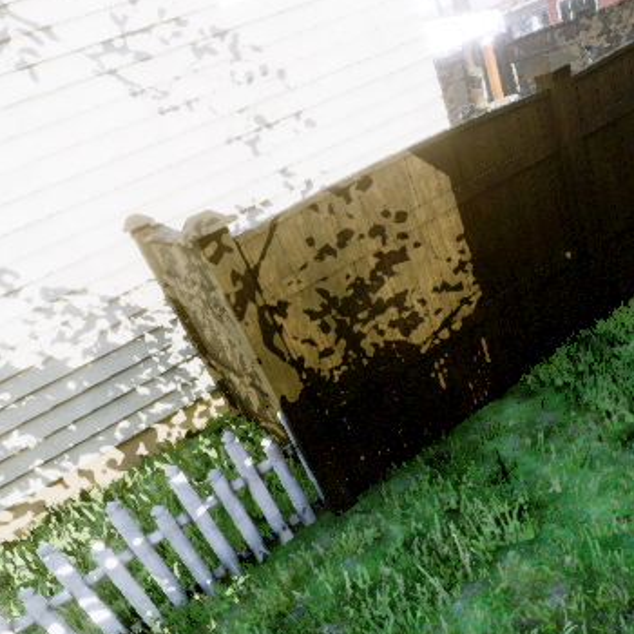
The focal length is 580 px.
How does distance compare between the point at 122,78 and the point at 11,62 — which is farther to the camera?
the point at 122,78

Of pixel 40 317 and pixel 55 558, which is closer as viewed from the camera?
pixel 55 558

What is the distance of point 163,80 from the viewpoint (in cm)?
672

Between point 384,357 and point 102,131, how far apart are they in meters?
3.95

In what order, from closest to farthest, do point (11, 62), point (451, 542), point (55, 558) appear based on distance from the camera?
point (451, 542) < point (55, 558) < point (11, 62)

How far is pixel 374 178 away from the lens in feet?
14.7

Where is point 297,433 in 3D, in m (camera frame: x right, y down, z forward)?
(-0.13, 0.91, 4.41)

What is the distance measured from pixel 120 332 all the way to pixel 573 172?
501 cm

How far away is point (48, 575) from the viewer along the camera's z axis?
5339 mm

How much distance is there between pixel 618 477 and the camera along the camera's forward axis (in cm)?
379

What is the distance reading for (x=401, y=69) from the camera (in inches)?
311

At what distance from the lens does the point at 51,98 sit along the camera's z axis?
633 centimetres

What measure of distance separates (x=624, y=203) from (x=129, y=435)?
5.99m

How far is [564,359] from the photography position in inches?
215

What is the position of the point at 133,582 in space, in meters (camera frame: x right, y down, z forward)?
(-1.33, 1.95, 4.15)

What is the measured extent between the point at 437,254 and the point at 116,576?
3468 millimetres

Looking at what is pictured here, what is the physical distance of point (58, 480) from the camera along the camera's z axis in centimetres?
675

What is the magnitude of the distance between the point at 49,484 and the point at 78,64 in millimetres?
4438

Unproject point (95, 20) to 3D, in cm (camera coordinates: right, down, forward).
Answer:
(-213, -285, 642)

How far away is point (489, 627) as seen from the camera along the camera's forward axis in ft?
9.67

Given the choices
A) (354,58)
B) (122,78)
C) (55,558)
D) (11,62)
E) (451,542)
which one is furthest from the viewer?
(354,58)

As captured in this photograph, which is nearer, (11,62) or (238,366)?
(238,366)

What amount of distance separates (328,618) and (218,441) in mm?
3428
